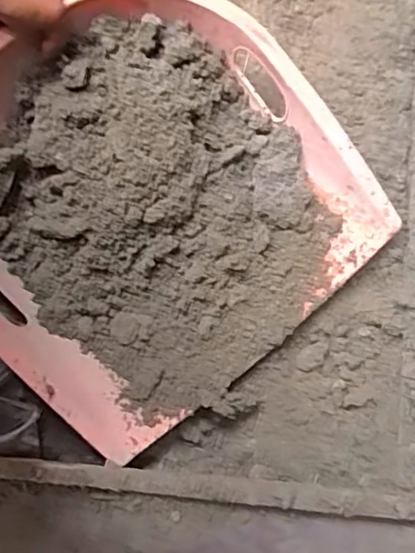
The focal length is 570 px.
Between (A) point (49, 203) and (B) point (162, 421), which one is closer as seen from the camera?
(B) point (162, 421)

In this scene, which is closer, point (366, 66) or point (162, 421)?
point (162, 421)

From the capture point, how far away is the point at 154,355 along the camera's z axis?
60.5 cm

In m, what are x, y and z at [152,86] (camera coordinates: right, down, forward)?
(-0.057, -0.198, 0.610)

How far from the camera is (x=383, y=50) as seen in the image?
672 millimetres

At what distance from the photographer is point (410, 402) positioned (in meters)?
0.541

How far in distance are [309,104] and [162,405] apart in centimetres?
34.3

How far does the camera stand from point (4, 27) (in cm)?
60.1

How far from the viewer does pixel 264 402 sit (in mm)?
607

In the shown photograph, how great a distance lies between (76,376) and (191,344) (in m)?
0.122

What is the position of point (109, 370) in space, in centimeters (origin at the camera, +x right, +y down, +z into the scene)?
(-10.3, 10.0, 61.1)

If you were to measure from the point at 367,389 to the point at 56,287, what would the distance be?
1.147 ft

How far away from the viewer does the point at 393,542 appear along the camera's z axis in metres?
0.494

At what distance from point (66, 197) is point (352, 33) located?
15.48 inches

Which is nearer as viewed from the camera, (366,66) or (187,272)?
(187,272)

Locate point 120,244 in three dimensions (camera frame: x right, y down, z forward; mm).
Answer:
(-89, -32, 601)

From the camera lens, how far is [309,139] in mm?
604

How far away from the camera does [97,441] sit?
1.853 feet

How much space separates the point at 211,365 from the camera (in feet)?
1.946

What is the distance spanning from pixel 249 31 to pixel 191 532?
0.501 metres

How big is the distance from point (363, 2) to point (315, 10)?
0.059 m
